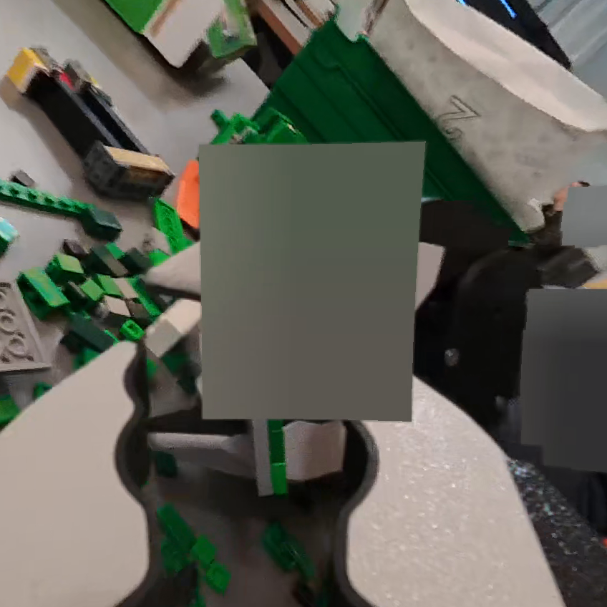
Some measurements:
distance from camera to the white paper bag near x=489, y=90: 50.5 centimeters.
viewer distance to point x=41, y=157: 26.7 centimeters.
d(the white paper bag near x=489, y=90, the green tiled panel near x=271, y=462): 43.7 centimeters.
